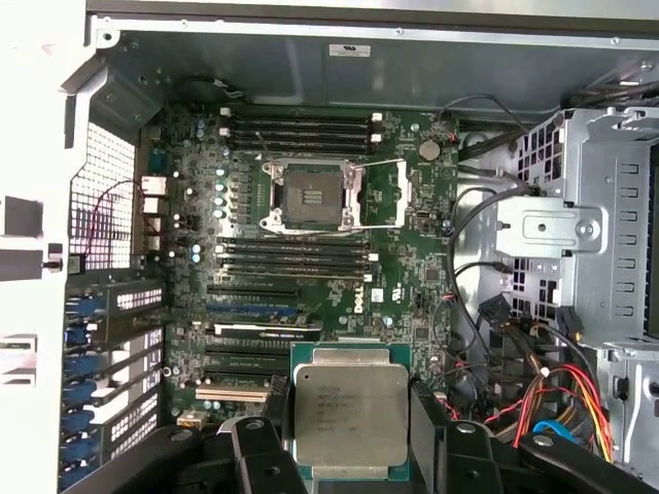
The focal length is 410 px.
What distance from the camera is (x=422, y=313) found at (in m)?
0.406

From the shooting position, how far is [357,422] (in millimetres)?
152

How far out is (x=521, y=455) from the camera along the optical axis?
4.04 inches

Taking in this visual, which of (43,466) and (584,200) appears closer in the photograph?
(43,466)

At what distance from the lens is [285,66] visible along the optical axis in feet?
1.085

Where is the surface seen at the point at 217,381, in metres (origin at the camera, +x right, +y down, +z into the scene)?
(-0.110, 0.127, 0.407)

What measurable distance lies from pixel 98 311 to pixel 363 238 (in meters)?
0.240

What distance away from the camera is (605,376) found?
32.8 cm

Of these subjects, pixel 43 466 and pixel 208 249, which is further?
pixel 208 249

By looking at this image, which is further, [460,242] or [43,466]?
[460,242]

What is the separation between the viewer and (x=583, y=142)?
0.325 meters

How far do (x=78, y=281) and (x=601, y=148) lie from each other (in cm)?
41.7

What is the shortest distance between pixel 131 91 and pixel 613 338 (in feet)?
1.362

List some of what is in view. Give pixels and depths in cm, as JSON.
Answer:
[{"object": "motherboard socket", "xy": [310, 196], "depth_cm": 40.7}, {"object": "cpu", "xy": [350, 414], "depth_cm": 15.2}]

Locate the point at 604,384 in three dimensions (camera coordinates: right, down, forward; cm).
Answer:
(22.7, 10.6, 32.9)

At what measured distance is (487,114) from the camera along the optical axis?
0.409 meters

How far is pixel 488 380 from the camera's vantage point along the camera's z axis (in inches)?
14.09

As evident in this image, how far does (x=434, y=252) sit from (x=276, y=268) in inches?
6.21
